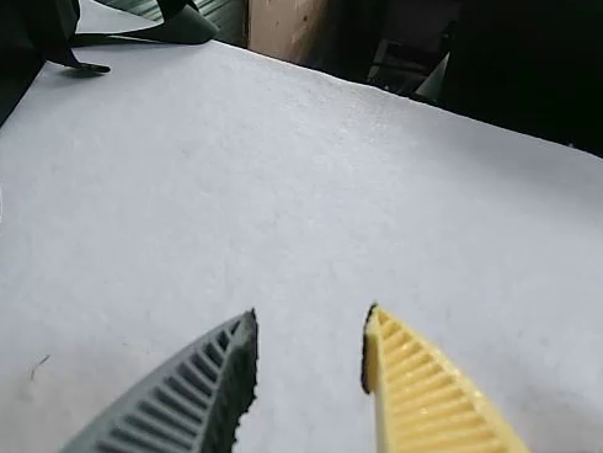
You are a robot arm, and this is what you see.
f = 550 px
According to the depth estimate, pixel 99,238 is 32 centimeters from the camera.
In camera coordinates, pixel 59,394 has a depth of 25 centimeters.
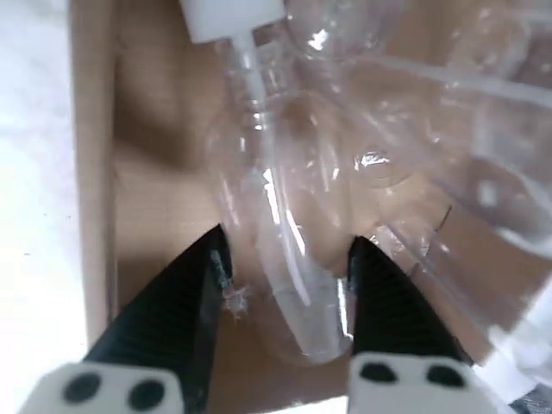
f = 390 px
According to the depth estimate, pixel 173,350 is 8 centimeters from the camera.
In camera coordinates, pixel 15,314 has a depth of 13 centimeters.
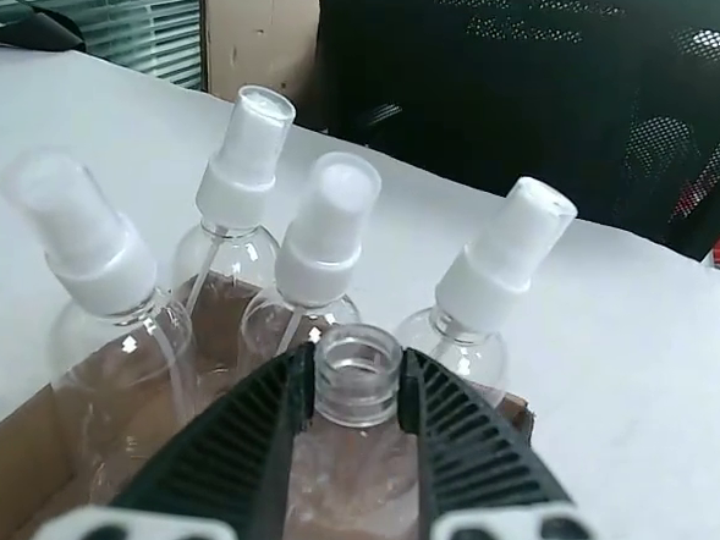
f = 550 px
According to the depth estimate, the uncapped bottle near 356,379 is 13 centimeters from the camera.
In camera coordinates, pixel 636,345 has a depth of 33 centimeters.
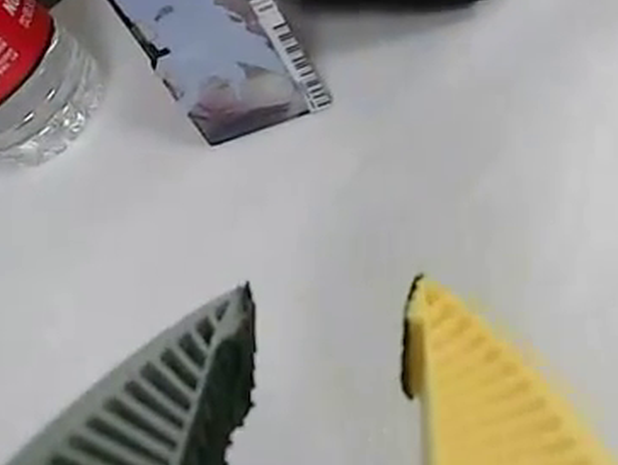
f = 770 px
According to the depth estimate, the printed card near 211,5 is 26 centimeters from the camera.
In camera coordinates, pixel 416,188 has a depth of 24 centimeters.
